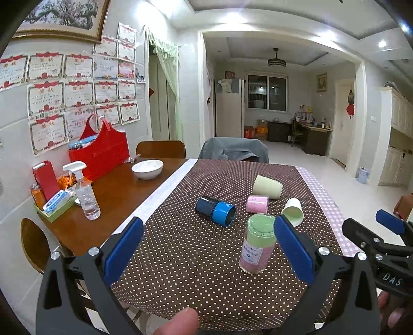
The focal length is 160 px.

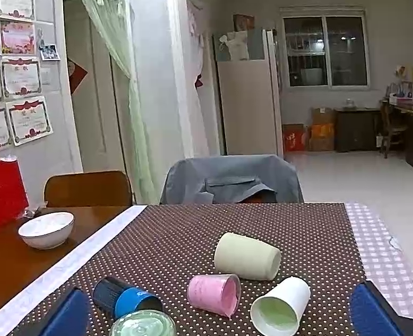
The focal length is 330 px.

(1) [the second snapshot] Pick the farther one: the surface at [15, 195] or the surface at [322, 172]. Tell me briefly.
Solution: Probably the surface at [322, 172].
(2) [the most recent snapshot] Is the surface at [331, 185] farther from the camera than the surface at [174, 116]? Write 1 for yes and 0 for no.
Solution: 1
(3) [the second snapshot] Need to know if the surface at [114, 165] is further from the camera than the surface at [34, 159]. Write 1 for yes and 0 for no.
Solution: 1
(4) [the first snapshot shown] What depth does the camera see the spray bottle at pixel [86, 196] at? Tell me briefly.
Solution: Looks like 43.2 centimeters.
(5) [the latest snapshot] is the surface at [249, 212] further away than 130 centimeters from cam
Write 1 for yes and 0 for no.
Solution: 0
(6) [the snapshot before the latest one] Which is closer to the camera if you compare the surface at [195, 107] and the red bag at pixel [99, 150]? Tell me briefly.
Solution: The closer one is the red bag at pixel [99, 150].
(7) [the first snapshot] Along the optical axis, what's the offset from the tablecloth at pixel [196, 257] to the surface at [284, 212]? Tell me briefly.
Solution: About 9.1 centimeters.
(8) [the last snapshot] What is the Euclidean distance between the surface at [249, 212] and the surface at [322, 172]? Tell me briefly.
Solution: 299.3 centimeters
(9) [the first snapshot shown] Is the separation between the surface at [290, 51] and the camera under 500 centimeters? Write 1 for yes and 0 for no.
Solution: 1
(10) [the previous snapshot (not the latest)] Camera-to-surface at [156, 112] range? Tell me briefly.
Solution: 235.0 centimeters or so.
